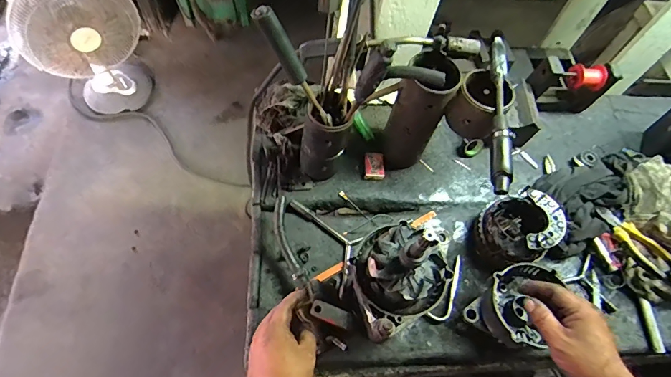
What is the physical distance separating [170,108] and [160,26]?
51.4cm

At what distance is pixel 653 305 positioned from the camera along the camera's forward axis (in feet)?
2.410

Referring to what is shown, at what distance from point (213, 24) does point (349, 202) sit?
1742 mm

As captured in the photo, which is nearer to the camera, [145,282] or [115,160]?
[145,282]

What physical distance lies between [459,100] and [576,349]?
392 millimetres

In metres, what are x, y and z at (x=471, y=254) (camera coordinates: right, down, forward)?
(0.261, 0.126, 0.771)

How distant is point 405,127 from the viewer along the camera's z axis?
73.1 centimetres

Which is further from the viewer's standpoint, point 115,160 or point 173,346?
point 115,160

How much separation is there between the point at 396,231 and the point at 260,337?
0.751 feet

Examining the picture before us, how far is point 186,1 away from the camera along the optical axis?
1.984 meters

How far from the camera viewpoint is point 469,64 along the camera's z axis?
48.76 inches

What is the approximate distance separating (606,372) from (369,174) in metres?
0.493

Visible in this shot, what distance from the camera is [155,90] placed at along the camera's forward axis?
199.7cm

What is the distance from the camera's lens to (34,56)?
1.456m

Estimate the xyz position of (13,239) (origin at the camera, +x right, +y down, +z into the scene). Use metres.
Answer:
(-1.449, 0.227, 1.803)

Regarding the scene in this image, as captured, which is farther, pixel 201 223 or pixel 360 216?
pixel 201 223

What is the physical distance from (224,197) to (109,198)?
0.493 metres

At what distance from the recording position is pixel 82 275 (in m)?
1.517

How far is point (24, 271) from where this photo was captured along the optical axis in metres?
1.484

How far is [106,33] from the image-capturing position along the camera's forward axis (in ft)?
5.118

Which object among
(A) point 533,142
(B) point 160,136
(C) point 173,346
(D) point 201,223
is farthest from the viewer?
(B) point 160,136

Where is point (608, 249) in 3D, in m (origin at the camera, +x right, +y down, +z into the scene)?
(0.514, 0.115, 0.754)

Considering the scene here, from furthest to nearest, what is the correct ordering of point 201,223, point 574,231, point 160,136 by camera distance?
point 160,136
point 201,223
point 574,231
